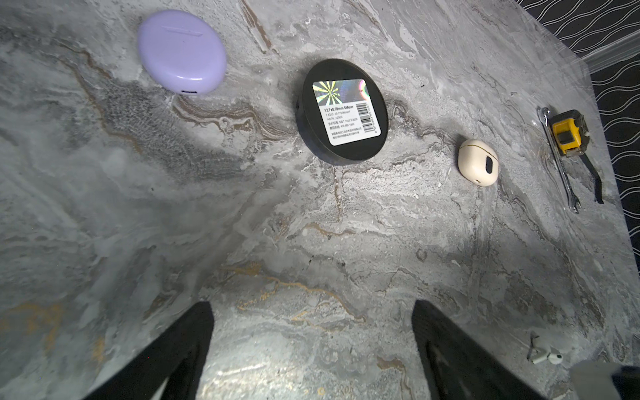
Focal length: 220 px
Does point x=141, y=62 fall at a range of less than 30 cm from the camera?
Yes
What's the camera's distance to point x=231, y=209?
15.3 cm
whats closer to the camera point x=413, y=346 or point x=57, y=163
Point x=57, y=163
how about point x=191, y=87, is it farther than 7 cm from the camera
Yes
Estimate depth: point x=186, y=298.
13.4 cm
Camera distance of point x=209, y=177?
15.1 cm
